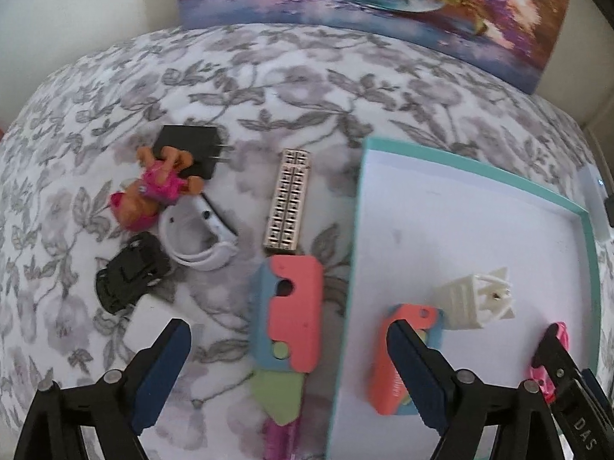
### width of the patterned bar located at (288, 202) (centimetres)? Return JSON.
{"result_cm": 2.3}

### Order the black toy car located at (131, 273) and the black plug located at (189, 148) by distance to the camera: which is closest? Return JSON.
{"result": "black toy car"}

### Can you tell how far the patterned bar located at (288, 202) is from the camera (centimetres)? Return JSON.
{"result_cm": 17.7}

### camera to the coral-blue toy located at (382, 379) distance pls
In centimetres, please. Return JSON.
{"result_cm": 13.3}

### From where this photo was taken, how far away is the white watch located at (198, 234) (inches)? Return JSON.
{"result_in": 7.4}

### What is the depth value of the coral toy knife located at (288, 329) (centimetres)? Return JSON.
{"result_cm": 14.6}

